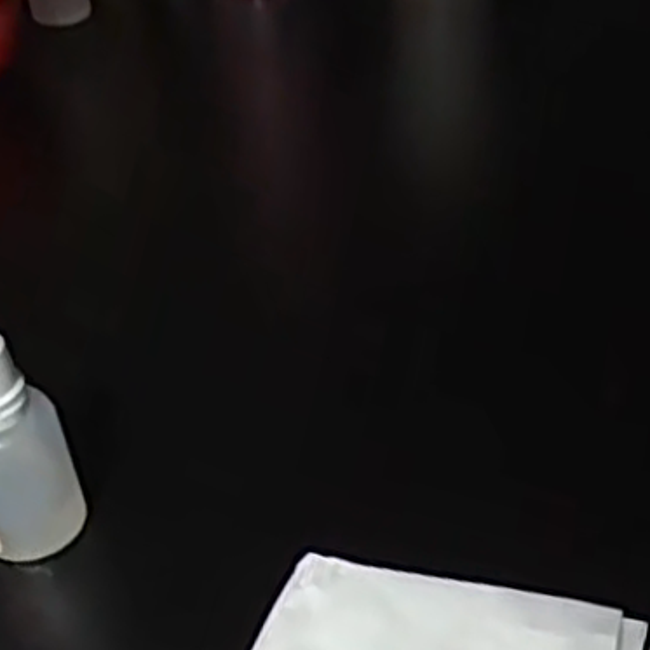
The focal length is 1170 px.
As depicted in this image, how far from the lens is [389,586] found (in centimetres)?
30.9

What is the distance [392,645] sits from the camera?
0.29m

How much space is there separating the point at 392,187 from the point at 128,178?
165mm

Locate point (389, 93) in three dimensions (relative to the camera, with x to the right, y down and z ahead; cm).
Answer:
(3.9, -13.5, 68.8)

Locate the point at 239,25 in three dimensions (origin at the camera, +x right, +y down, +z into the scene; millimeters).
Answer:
(-47, -171, 679)

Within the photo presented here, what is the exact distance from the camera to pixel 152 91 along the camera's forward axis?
70.7 centimetres

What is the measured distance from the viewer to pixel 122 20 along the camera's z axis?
663 mm

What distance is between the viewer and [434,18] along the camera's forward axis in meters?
0.64

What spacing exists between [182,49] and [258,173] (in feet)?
0.29

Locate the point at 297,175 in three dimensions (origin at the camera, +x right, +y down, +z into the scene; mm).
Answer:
(-16, -94, 741)

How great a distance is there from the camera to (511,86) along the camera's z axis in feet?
2.15

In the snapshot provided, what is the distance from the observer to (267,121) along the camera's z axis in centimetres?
72.0

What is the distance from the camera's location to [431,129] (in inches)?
27.44

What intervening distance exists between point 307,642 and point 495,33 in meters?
0.42

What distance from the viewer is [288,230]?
0.76m

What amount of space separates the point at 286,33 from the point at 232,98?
0.06m
